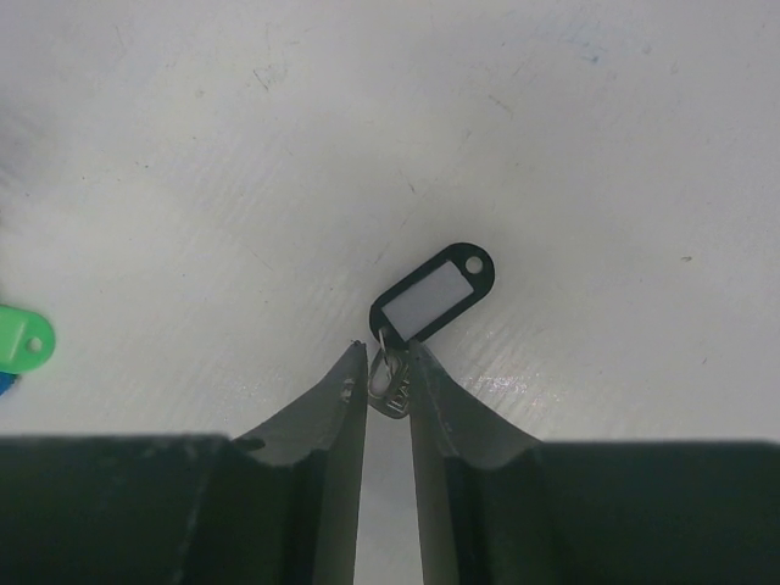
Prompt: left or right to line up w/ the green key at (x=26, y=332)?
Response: left

